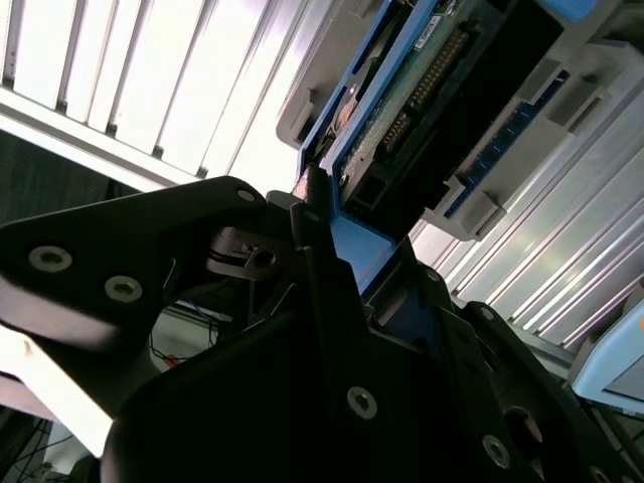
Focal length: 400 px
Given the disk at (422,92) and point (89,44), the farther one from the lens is point (89,44).
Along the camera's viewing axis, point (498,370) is 10.8 centimetres out.
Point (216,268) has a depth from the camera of 10.4 centimetres.
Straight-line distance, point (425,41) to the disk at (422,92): 1.9 centimetres.
